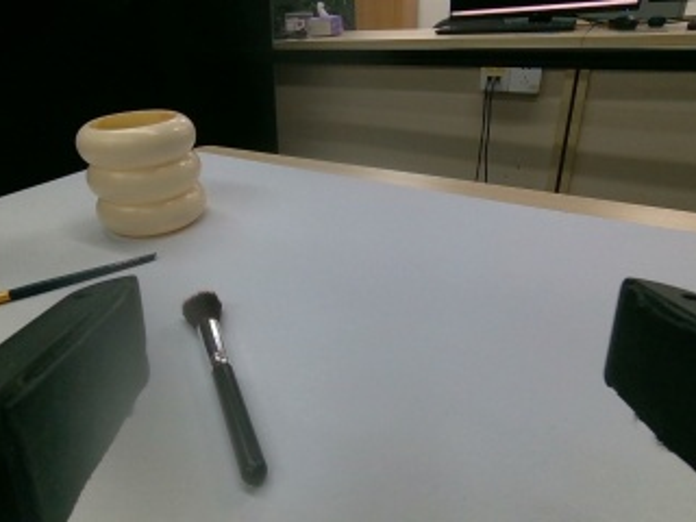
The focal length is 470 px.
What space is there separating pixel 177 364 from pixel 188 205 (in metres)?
0.202

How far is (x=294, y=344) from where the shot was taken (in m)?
0.286

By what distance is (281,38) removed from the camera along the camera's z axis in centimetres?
161.4

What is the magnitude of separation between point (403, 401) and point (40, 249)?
0.364 metres

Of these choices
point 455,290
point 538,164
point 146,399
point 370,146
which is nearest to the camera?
point 146,399

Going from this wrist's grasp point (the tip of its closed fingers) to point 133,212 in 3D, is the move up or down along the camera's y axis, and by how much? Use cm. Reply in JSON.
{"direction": "up", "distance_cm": 5.0}

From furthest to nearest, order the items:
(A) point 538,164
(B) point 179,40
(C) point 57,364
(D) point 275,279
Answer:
(A) point 538,164
(B) point 179,40
(D) point 275,279
(C) point 57,364

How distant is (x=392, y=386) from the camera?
0.253 m

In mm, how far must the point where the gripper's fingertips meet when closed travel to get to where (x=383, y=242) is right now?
291

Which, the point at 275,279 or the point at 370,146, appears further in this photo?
the point at 370,146

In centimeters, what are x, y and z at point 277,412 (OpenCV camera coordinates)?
(-3.6, 7.7, 23.9)

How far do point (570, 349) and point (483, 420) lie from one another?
8.0 centimetres

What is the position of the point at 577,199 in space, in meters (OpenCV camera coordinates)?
(0.251, -0.068, 0.523)

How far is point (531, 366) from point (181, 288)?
244 millimetres

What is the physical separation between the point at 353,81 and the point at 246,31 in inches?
16.37

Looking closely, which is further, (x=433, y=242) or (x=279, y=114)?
(x=279, y=114)

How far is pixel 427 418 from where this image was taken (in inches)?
9.13

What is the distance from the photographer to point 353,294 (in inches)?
13.13

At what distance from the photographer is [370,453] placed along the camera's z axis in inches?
8.48

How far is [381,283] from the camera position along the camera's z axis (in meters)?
0.344

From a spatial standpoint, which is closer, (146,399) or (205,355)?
(146,399)

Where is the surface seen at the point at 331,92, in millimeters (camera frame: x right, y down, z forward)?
(-59, -596, 1668)

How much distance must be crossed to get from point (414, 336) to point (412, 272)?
7.6 cm

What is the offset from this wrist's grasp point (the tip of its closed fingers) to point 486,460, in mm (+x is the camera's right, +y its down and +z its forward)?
(56, 82, 98)

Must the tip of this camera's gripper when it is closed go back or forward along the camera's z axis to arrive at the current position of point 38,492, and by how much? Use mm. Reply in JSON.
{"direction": "back", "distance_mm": 55}

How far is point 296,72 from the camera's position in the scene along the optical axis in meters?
1.697

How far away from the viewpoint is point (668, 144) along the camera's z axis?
1.308 metres
